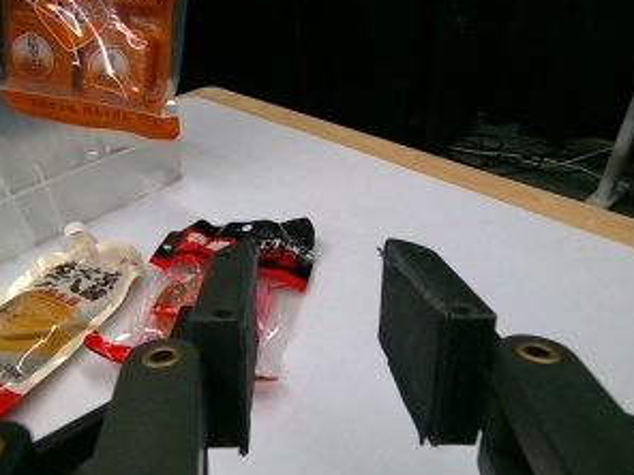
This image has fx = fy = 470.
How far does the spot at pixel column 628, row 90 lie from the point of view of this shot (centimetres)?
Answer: around 180.4 cm
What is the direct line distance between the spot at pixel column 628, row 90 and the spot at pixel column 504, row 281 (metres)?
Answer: around 1.884 m
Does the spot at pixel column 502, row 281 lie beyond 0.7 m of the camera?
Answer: no
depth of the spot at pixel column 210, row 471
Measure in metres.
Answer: around 0.214 m
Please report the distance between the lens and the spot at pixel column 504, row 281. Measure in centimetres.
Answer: around 32.1 cm
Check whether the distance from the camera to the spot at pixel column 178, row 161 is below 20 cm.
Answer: no
